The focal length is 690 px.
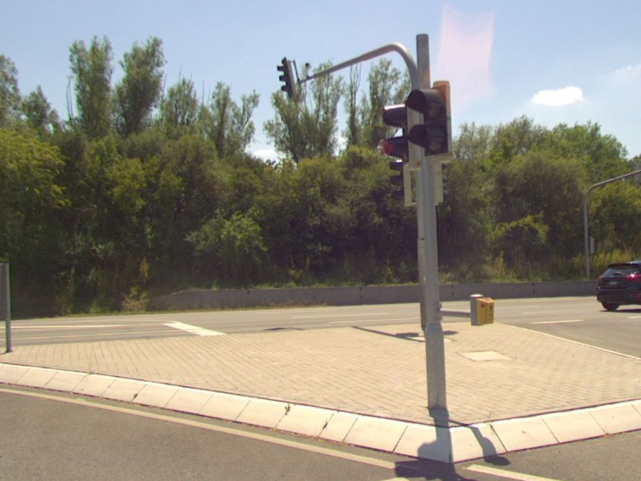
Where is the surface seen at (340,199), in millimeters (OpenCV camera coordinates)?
(1102, -2093, 36572)

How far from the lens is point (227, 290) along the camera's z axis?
30.4 m

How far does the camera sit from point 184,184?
32182mm

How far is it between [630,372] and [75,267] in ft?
84.4

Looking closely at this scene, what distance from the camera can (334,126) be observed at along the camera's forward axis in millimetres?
43404

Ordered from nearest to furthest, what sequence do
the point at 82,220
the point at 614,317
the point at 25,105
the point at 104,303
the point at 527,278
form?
the point at 614,317
the point at 104,303
the point at 82,220
the point at 527,278
the point at 25,105

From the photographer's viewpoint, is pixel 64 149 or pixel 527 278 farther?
pixel 527 278

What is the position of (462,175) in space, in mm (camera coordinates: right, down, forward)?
(7749, -3421, 36811)

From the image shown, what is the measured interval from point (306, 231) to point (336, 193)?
3296 millimetres

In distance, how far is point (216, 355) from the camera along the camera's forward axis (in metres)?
9.48

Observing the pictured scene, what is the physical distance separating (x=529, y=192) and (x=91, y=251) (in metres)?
25.0

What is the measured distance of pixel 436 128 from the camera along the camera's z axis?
5.39 metres

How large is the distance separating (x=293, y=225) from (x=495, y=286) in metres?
10.8

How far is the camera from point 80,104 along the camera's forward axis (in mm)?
42253

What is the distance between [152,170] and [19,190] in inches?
284

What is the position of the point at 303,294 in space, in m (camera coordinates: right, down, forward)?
(-0.70, 2.32, 30.49)

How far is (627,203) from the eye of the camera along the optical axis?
43107 mm

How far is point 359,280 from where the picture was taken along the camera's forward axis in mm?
32681

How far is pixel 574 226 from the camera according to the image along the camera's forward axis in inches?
1608

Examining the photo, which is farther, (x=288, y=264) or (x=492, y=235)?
(x=492, y=235)

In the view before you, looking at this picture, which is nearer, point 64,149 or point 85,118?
point 64,149

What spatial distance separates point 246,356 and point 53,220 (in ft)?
85.6

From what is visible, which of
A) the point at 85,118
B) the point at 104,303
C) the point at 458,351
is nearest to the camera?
the point at 458,351
